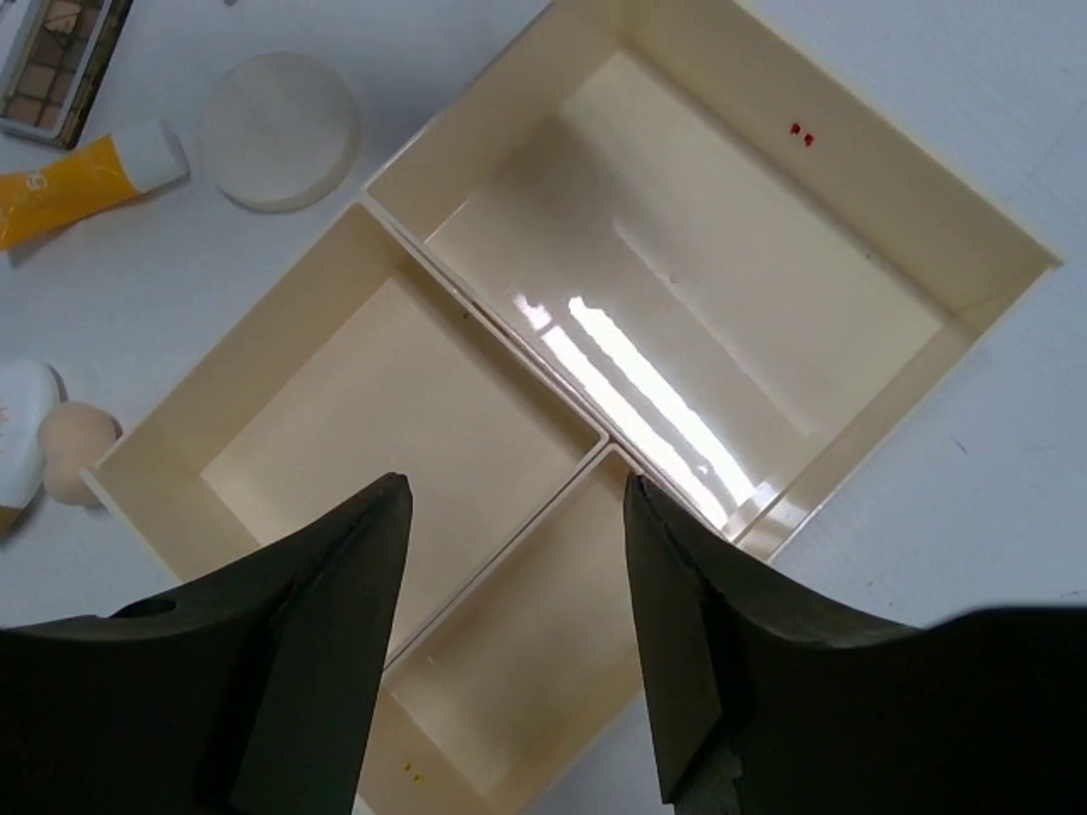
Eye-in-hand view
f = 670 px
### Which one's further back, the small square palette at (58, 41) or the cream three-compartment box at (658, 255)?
the small square palette

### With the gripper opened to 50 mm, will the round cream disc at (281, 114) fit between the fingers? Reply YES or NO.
NO

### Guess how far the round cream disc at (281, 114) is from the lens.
about 362 mm

